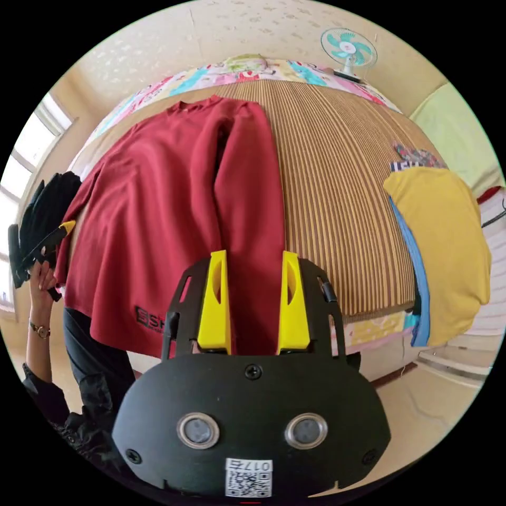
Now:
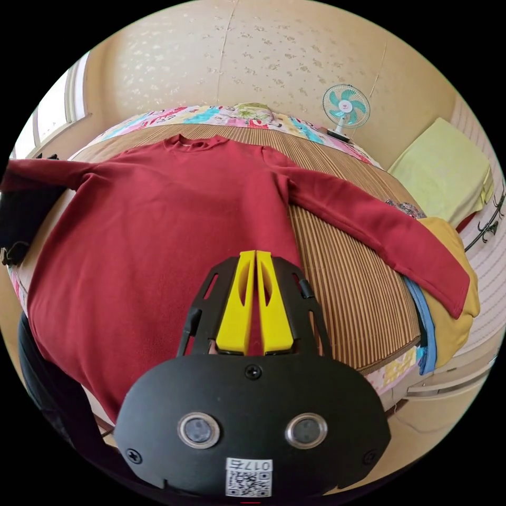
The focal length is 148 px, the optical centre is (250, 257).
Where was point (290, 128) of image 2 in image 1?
[286, 74]
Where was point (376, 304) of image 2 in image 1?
[351, 259]
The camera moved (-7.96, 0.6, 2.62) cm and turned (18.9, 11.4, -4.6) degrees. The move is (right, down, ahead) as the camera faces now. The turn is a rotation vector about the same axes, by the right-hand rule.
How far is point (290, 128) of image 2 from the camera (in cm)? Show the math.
Same point in image 1: (286, 74)
Lens distortion: too large to triangulate
Estimated depth ≈ 61.2 cm
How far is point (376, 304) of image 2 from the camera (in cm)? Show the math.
Same point in image 1: (351, 259)
Lens distortion: too large to triangulate
Estimated depth ≈ 15.9 cm
